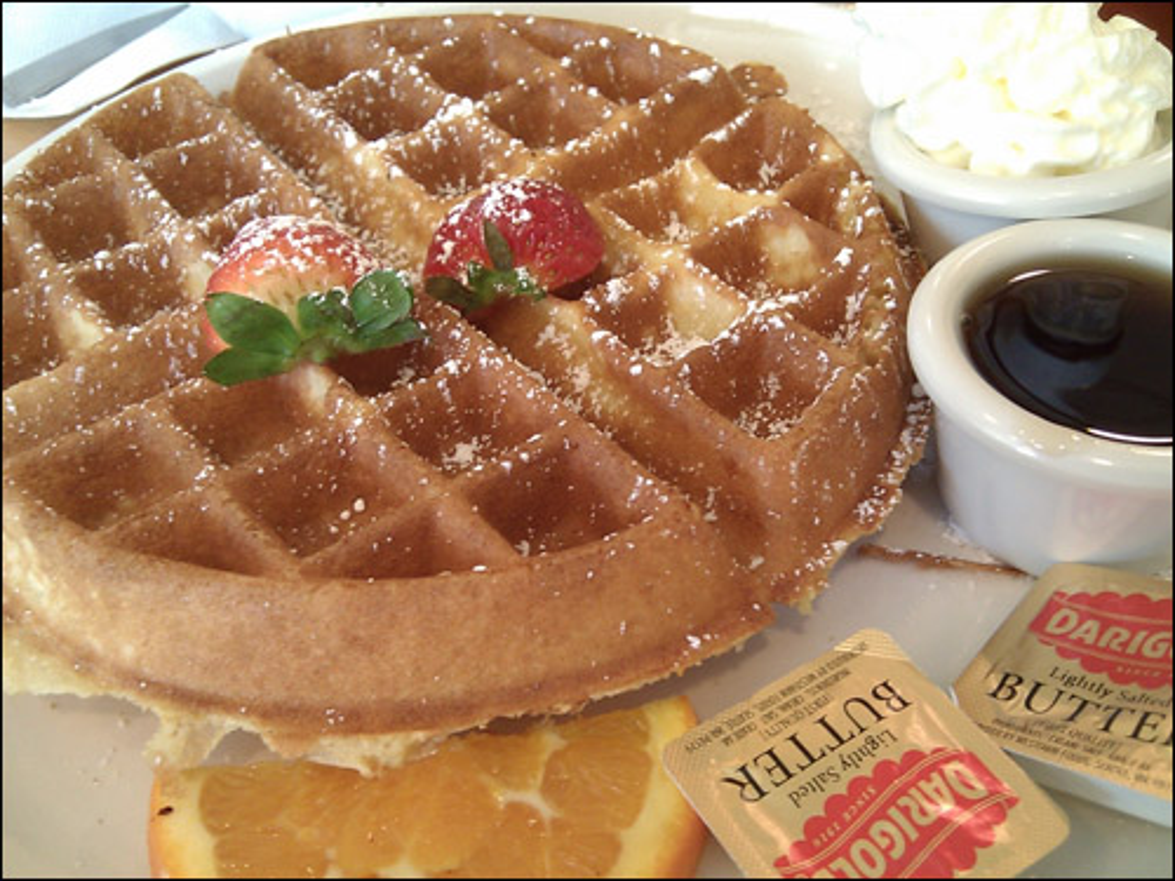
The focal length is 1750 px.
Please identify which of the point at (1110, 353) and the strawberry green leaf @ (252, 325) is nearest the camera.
point at (1110, 353)
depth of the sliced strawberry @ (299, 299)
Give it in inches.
11
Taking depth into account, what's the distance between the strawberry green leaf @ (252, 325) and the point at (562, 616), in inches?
3
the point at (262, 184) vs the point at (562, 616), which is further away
point at (262, 184)
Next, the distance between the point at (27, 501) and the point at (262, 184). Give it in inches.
4
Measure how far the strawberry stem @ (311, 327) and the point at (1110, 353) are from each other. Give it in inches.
5
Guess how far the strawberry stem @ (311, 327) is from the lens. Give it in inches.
11
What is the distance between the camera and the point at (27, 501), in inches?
10
